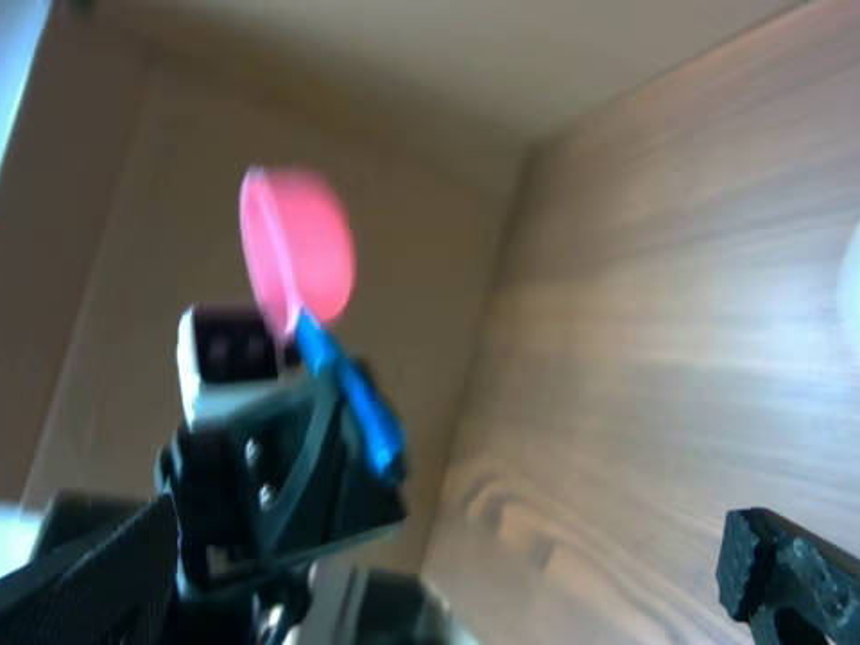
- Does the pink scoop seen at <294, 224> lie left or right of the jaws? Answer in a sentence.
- With the gripper as reference, the pink scoop seen at <294, 224> sits to the left.
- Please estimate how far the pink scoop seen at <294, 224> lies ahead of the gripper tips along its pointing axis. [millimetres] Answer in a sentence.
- The approach depth from the fingertips to the pink scoop seen at <294, 224> is about 153 mm.
